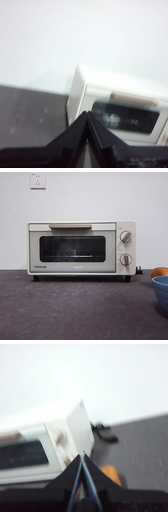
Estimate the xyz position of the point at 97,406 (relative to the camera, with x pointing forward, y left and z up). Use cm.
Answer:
(78.7, -6.6, 10.6)

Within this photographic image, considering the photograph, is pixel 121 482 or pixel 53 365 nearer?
pixel 121 482

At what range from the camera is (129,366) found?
0.69 meters

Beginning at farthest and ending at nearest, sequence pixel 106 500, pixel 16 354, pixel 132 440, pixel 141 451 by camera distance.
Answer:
pixel 16 354, pixel 132 440, pixel 141 451, pixel 106 500

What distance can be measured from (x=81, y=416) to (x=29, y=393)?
15.73 inches

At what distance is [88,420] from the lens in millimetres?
602

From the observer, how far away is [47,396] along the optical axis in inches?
31.26

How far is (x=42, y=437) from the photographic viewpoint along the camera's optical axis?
43.2cm

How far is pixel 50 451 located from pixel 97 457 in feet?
0.62

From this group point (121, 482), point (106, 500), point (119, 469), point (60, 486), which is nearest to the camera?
point (106, 500)

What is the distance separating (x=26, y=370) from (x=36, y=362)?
0.07m

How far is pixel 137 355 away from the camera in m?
0.67

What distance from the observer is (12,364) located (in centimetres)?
74.5

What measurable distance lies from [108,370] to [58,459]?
1.548 ft

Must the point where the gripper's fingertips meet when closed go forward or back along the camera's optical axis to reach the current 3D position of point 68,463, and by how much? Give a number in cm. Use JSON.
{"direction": "forward", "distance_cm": 30.5}

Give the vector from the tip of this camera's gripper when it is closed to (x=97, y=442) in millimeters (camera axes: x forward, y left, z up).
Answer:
(544, -59, -39)

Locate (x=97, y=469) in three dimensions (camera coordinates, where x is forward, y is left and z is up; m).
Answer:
(0.103, -0.009, -0.027)

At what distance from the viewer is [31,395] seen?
80.2 cm

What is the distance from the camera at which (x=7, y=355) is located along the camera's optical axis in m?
0.73

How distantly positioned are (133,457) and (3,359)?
28.30 inches

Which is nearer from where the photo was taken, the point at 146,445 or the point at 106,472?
the point at 106,472

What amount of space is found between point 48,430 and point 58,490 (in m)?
0.37

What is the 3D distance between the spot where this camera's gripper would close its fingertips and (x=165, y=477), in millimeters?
349

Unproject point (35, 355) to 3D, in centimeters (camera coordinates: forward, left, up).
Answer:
(71.8, 22.2, 33.0)

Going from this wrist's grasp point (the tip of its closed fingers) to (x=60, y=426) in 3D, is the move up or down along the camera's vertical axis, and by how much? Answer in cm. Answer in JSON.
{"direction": "up", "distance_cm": 2.9}

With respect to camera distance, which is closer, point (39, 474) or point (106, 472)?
point (106, 472)

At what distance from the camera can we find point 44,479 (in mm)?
502
